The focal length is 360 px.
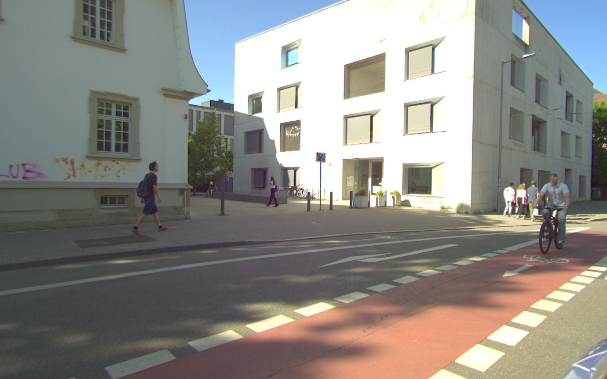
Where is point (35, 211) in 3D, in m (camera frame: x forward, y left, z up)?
(9.61, 7.23, -0.57)

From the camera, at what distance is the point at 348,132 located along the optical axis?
26.3 metres

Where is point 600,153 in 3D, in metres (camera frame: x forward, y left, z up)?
(41.57, -33.13, 3.88)

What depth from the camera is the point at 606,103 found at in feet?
139

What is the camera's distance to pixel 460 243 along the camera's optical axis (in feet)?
31.3

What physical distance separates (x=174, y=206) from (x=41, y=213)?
3779 millimetres

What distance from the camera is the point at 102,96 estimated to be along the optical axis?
35.3 feet

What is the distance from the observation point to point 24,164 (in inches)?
375

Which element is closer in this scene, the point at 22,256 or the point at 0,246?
the point at 22,256

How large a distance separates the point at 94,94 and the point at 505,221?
56.4 feet

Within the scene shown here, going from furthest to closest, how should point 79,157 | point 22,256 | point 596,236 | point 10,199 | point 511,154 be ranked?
1. point 511,154
2. point 596,236
3. point 79,157
4. point 10,199
5. point 22,256

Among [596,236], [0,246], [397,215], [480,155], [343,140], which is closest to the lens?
[0,246]

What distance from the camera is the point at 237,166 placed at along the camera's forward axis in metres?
36.6

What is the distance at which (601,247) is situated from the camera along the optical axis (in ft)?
30.9

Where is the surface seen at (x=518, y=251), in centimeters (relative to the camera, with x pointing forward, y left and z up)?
(856, -494, -137)

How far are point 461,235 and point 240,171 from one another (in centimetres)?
2732

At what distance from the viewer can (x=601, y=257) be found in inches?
315

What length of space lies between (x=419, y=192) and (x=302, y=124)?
10693 mm

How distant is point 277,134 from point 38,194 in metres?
23.2

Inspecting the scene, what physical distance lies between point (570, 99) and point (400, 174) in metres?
22.9

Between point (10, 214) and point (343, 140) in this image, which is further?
point (343, 140)

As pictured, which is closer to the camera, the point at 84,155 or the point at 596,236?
the point at 84,155

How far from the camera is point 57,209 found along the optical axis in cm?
996
